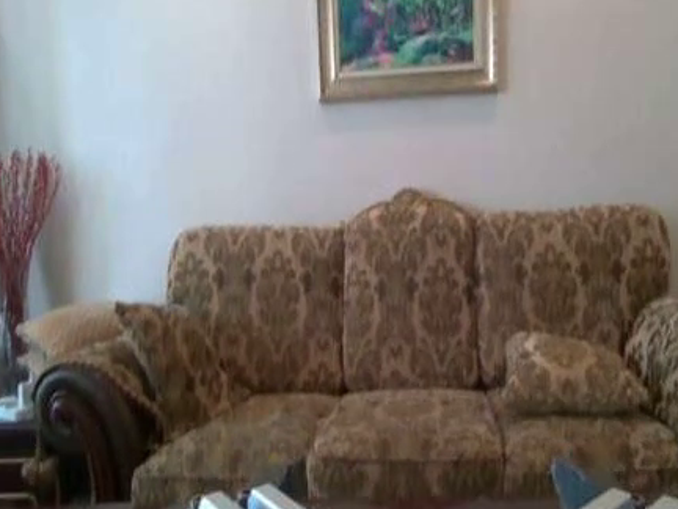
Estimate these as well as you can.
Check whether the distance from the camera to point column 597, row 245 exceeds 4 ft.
Yes.
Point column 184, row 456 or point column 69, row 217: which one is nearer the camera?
Point column 184, row 456.
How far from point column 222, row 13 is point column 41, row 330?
~4 ft.
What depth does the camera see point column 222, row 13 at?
~8 ft.
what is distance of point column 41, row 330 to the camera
~7 ft.
